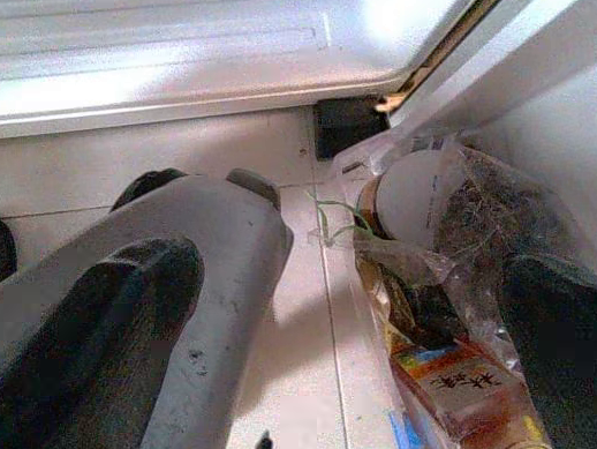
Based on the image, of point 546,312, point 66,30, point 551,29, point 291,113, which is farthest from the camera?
point 291,113

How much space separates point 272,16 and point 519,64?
26.8 cm

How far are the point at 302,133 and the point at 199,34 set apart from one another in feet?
0.471

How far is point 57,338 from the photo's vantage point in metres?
0.064

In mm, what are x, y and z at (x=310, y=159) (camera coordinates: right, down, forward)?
(14, -71, 514)

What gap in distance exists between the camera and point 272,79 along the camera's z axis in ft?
1.563

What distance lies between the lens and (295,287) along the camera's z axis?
21.98 inches

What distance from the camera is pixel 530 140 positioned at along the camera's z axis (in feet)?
1.015

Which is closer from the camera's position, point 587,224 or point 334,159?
point 587,224

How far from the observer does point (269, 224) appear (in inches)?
7.78

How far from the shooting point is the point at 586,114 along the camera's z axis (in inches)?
9.86

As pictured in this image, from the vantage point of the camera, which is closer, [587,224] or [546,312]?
[546,312]

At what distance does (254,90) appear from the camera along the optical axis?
18.92 inches

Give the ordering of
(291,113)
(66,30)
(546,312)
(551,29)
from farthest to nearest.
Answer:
1. (291,113)
2. (66,30)
3. (551,29)
4. (546,312)

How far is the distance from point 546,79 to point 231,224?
19.9cm

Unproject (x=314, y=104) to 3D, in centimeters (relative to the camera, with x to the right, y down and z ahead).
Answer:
(1.7, -13.0, 50.4)

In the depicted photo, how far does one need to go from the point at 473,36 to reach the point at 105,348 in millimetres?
324

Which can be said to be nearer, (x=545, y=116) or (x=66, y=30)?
(x=545, y=116)

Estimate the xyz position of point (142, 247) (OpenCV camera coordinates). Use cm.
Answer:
(-3.0, 0.4, 9.1)

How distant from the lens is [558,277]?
0.079m

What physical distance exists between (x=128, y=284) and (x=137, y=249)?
0.053ft

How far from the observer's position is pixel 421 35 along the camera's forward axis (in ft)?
1.212
